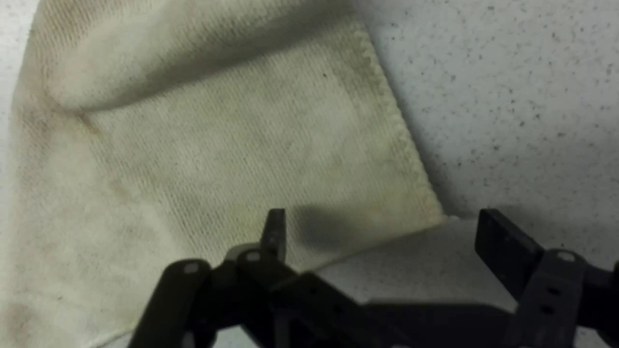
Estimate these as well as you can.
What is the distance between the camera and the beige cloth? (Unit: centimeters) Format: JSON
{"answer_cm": 17.5}

